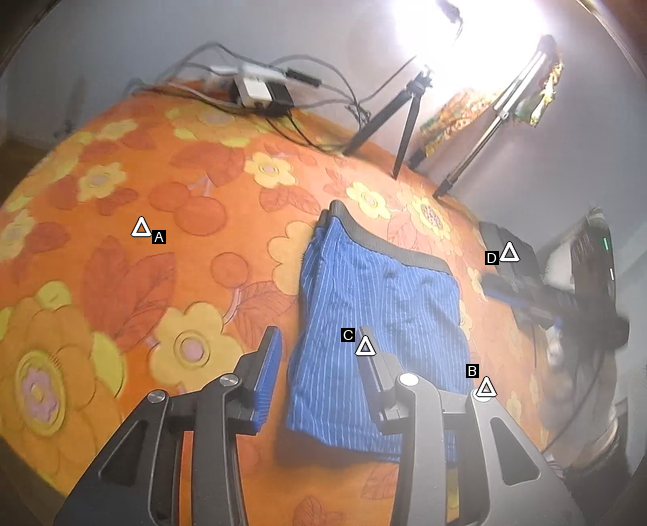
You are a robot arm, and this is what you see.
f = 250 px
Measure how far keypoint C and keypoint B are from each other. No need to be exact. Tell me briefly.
The distance is about 29 cm.

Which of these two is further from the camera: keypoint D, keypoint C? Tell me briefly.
Keypoint D is more distant.

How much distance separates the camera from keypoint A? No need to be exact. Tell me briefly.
I'd say 18 cm.

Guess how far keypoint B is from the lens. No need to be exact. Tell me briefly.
The camera is 25 cm from keypoint B.

